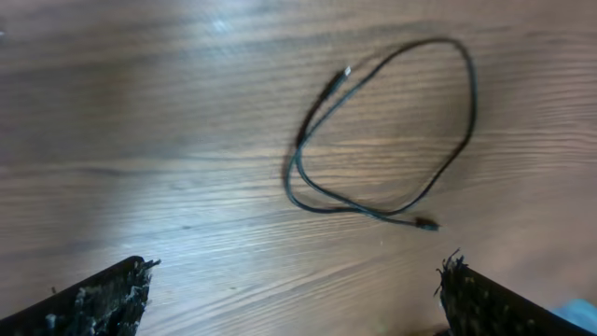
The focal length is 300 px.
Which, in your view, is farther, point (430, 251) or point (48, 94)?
point (430, 251)

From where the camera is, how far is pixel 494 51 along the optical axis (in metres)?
0.33

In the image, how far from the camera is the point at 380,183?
1.146 feet

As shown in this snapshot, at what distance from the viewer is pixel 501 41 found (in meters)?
0.33

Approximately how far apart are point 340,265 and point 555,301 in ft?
2.00

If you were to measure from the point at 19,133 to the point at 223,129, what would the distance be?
142 millimetres

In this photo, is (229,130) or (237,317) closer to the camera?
(229,130)

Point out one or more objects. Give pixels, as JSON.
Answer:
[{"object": "looped cable", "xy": [473, 106]}]

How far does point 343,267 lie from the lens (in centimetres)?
38.3

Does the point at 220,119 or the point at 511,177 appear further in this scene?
the point at 511,177

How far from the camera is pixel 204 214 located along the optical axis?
0.29m

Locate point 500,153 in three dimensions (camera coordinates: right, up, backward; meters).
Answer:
(0.271, 0.020, -0.404)

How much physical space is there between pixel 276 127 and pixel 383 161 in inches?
5.24

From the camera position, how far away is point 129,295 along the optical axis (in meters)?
0.09

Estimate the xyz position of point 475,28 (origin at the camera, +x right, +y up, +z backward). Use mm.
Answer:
(184, 147, -314)

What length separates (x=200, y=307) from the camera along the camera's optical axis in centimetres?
32.8

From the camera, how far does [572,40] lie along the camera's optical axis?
370 mm

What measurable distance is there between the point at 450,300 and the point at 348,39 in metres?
0.24
